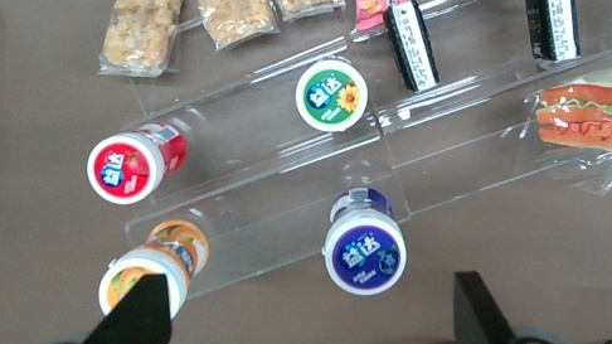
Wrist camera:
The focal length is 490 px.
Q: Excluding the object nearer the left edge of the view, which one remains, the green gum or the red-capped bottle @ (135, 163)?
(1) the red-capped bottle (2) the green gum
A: 2
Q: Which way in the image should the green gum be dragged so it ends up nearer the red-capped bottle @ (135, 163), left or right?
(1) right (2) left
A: 2
